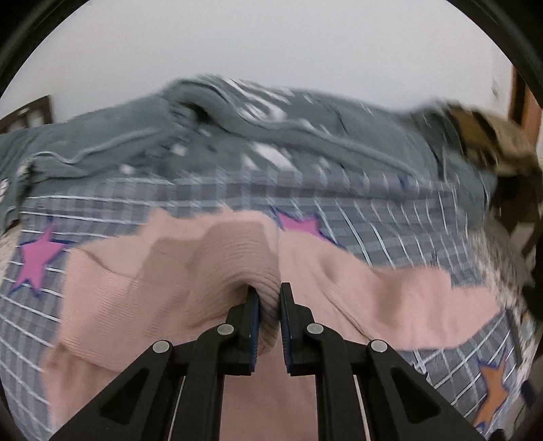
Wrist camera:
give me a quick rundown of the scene A plain pinkish-beige garment is laid out on patterned bedding that has some pink star shapes. A rumpled grey-green cover is heaped behind it, against a pale wall. Dark gripper parts with visible fasteners stick into view from the bottom.
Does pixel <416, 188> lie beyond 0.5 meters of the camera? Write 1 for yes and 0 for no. 0
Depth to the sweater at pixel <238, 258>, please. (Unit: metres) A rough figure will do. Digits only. 0.11
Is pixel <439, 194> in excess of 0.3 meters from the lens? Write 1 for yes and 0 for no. 1
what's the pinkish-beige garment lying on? It's lying on patterned blue-grey bedding.
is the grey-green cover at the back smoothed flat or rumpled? rumpled and heaped up
